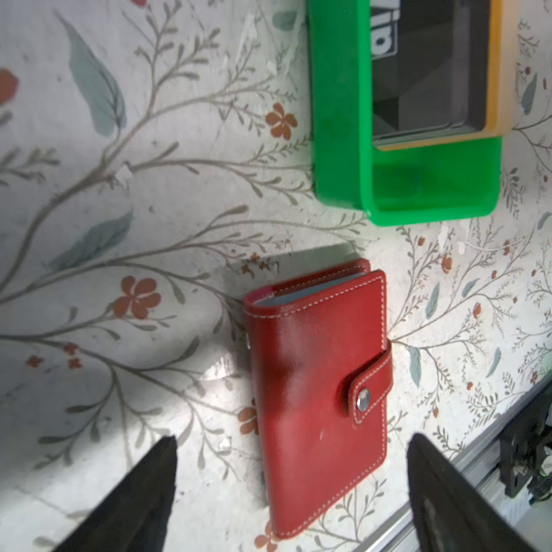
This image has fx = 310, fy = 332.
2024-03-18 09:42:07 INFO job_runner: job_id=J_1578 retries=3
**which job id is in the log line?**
The job id is J_1578.

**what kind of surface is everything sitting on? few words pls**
A pale floral-patterned surface

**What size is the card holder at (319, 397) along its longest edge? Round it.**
11 centimetres

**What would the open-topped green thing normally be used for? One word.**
Storage

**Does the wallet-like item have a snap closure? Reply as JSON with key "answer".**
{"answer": "yes"}

